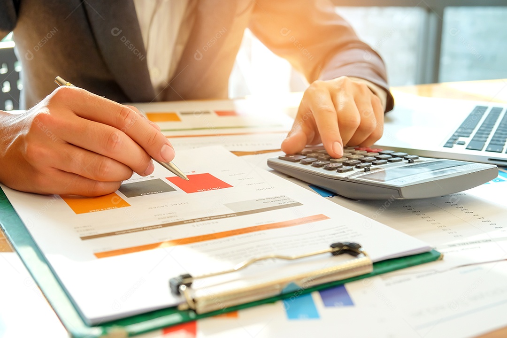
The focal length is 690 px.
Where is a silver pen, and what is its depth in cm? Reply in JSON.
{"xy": [162, 164], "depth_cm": 52.4}
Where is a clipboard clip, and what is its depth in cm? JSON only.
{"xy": [272, 286], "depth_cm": 38.3}
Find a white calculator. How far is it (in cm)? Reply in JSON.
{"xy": [383, 172], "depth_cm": 52.3}
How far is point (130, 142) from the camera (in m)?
0.503
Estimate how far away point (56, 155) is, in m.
0.496
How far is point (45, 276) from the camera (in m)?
0.399
